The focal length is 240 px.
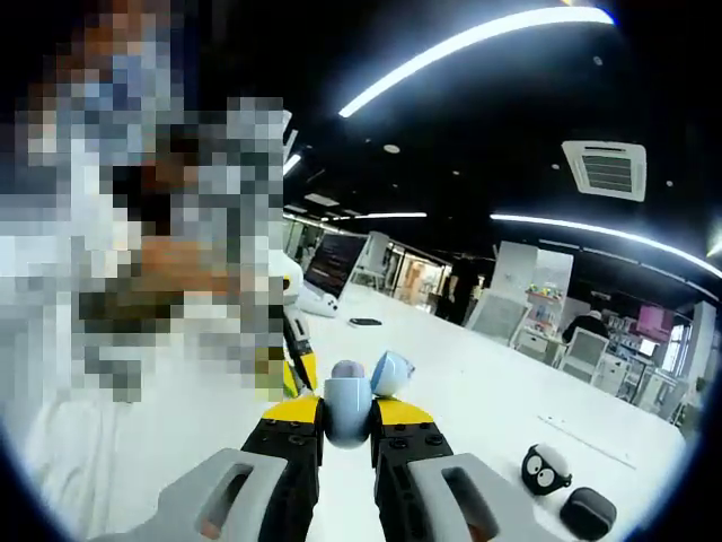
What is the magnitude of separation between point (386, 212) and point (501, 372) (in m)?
5.32

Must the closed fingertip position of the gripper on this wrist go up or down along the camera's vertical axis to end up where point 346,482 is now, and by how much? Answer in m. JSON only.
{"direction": "down", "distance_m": 0.107}

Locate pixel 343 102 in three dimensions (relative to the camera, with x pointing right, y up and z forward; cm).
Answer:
(-9.3, 216.0, 219.9)

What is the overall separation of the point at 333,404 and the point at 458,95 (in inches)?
99.69

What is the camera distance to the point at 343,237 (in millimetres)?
877

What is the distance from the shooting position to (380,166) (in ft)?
11.92

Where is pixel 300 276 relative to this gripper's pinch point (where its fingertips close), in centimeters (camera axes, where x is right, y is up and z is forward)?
(-7.6, 6.8, 17.2)

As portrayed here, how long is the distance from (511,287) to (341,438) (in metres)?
5.61

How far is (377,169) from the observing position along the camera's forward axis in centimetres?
380.4

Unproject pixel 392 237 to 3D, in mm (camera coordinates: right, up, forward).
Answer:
(955, 1135, 5503)

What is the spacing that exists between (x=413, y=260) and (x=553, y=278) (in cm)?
315.6

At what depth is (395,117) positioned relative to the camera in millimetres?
2267

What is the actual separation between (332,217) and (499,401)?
5.63 meters

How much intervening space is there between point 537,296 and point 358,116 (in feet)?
12.44

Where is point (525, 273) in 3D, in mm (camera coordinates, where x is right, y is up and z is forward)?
(3742, 259, 4152)

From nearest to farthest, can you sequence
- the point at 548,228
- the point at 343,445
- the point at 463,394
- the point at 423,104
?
1. the point at 343,445
2. the point at 463,394
3. the point at 423,104
4. the point at 548,228

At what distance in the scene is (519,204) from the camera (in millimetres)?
2944

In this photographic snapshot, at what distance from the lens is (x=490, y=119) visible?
64.19 inches

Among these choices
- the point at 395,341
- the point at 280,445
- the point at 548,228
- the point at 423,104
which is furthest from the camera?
the point at 548,228

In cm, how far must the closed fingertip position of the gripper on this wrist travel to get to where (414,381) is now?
30.4

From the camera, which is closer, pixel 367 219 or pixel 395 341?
pixel 395 341

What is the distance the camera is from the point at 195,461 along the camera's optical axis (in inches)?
4.51

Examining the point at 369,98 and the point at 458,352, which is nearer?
the point at 458,352

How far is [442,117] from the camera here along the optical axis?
1.96 metres

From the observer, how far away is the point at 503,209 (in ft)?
10.99

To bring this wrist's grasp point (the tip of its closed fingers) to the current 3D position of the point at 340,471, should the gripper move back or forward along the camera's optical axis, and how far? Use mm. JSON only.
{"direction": "forward", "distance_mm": 32}

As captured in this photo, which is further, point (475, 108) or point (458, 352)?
point (475, 108)
